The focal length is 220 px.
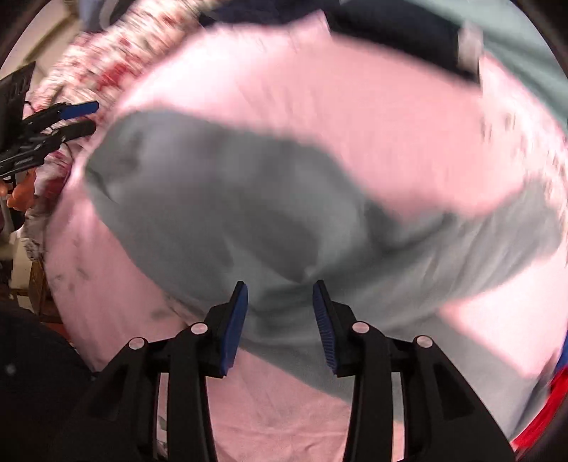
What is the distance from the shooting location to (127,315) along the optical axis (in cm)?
15.5

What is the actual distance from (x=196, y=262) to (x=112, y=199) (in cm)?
14.6

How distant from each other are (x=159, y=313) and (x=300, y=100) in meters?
0.240

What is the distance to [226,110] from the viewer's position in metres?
0.209

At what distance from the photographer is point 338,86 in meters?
0.196

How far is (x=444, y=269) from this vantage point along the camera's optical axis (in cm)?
12.9

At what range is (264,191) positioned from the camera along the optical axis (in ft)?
0.517

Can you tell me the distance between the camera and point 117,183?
0.203m

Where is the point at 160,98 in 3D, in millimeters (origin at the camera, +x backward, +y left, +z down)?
(-247, 181, -202)

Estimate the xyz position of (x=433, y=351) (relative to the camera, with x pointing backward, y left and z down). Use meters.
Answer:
(-0.054, -0.054, 0.042)

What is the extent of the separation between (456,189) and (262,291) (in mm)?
187

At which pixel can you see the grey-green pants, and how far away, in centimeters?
[248,199], 16.1 centimeters

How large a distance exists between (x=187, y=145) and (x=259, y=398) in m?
0.234

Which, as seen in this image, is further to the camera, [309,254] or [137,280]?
[137,280]

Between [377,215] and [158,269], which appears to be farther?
[158,269]

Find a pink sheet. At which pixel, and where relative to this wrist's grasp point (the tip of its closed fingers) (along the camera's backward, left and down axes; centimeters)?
[355, 117], offset (-5.2, -7.1, -14.6)

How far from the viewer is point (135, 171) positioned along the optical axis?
202mm

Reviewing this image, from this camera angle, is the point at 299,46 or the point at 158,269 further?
the point at 299,46

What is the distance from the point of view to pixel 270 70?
220 mm
